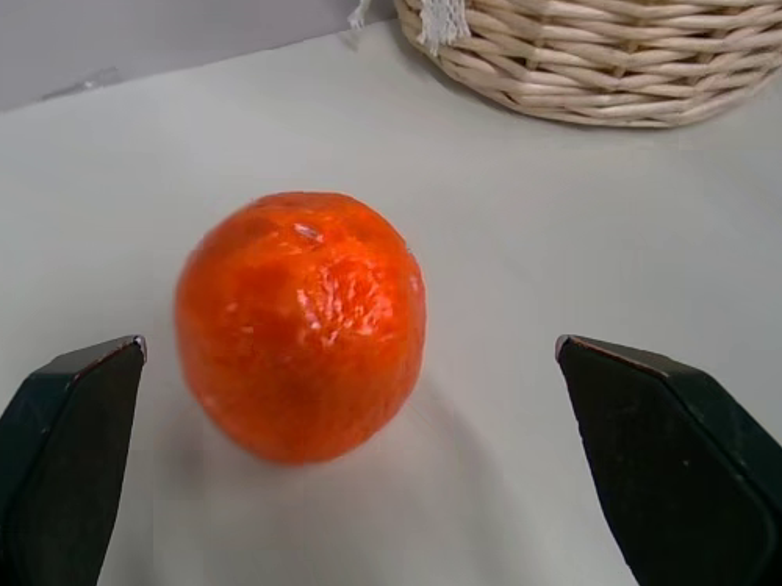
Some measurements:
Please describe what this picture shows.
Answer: A round, shiny orange object resembling a tangerine rests on a pale surface between two dark gripper fingers, with part of a light-coloured basket visible behind it.
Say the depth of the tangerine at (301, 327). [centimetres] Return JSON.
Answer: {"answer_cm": 14}
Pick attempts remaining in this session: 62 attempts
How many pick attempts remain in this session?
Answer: 62 attempts
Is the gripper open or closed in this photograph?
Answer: The gripper is open.
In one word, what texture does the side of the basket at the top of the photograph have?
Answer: Woven
